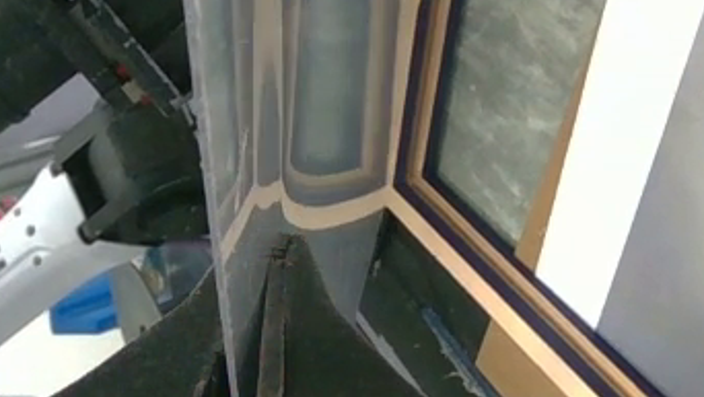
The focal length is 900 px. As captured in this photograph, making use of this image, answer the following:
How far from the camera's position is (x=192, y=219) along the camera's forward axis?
0.511 m

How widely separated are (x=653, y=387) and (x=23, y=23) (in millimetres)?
296

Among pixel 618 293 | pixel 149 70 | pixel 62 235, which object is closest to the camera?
pixel 149 70

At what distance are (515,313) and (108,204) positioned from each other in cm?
22.4

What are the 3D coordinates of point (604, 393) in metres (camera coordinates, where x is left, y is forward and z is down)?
(-0.106, 0.389, 0.082)

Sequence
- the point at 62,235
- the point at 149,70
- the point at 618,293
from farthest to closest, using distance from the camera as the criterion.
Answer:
the point at 62,235 > the point at 618,293 > the point at 149,70

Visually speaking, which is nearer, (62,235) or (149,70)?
(149,70)

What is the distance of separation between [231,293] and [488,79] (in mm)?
322

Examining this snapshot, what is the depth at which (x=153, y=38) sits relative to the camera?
13.84 inches

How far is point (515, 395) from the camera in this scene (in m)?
0.466

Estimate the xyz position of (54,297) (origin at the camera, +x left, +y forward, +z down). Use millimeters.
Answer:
(171, 509, 56)

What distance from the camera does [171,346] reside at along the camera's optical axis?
93mm

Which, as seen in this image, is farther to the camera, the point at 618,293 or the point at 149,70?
the point at 618,293

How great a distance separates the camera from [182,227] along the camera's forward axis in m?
0.513

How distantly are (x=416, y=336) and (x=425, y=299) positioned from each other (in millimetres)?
31

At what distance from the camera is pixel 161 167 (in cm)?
48.5

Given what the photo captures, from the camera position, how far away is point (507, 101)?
40.7cm

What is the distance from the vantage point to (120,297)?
90.9cm

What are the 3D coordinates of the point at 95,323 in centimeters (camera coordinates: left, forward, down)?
(32.2, 111.4, 15.6)

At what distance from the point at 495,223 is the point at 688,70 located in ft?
0.495

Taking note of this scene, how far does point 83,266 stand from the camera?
504 millimetres
